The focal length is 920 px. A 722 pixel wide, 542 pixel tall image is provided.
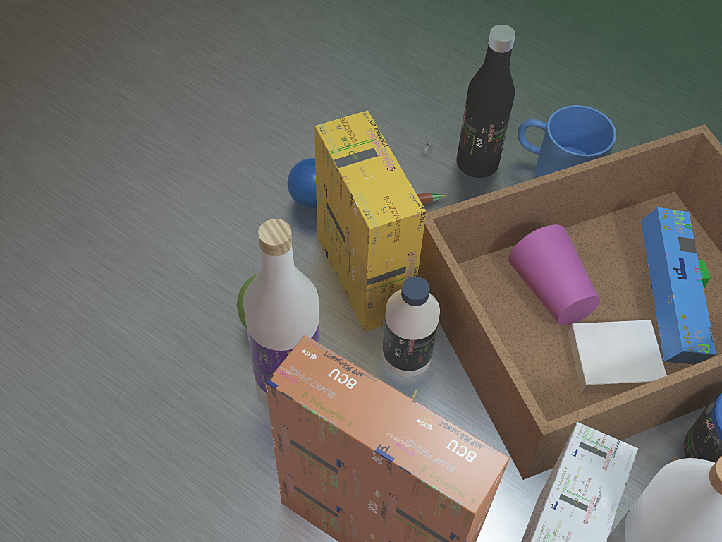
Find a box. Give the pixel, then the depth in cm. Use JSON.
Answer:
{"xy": [365, 214], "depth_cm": 95.7}

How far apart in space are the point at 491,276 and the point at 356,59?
1.422ft

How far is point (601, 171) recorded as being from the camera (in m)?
1.137

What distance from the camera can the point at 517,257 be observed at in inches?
44.25

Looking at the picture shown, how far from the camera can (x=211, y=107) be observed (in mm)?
1328

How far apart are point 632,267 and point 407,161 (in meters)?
0.337

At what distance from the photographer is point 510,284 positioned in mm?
1163

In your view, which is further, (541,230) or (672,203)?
(672,203)

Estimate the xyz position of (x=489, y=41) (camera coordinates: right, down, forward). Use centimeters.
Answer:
(15.4, -27.4, 109.8)

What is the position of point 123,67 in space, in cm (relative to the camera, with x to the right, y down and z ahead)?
(-35.5, -30.4, 137.1)

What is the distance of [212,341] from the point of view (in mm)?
1110

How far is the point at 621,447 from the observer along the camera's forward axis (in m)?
0.834

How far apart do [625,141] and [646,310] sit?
0.940 ft

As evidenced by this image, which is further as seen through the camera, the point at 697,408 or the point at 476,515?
the point at 697,408

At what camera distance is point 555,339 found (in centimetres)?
111.9

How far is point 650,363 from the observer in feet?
3.530

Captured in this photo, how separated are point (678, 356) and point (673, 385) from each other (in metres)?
0.113

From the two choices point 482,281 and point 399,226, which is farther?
point 482,281
